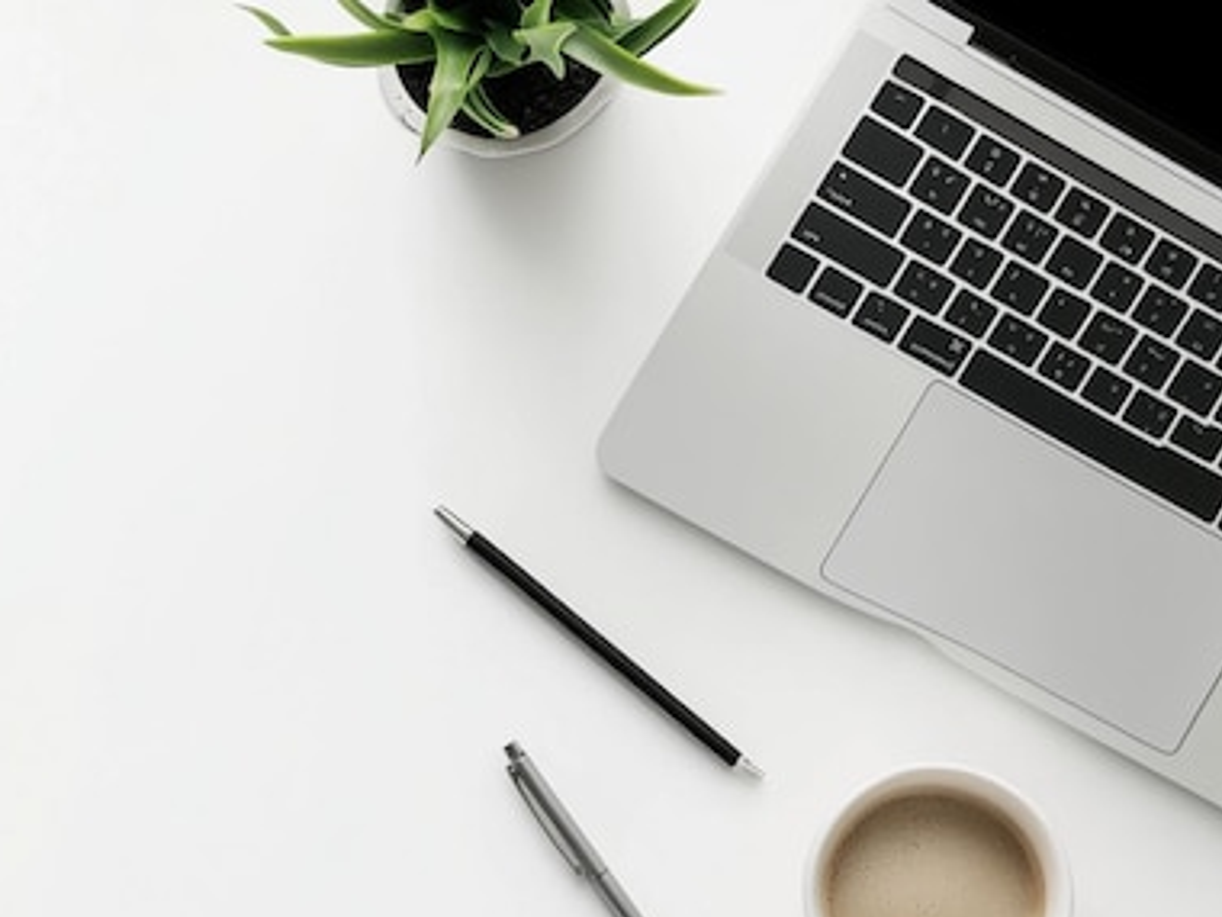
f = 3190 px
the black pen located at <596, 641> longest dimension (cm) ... 14.2
